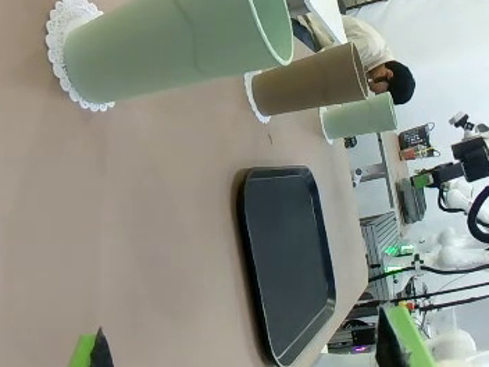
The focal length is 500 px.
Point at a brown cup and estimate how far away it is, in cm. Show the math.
Location: (311, 82)
Opposite edges: (254, 100), (362, 69)
Apparent size = √((362 − 254)² + (100 − 69)²) = 112 px
Actual size ≈ 16.4 cm
Distance = focal length × actual size / apparent size = 500 × 16.4 / 112 = 73.2 cm
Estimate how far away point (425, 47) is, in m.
3.532
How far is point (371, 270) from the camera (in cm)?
247.0
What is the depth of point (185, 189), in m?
0.496
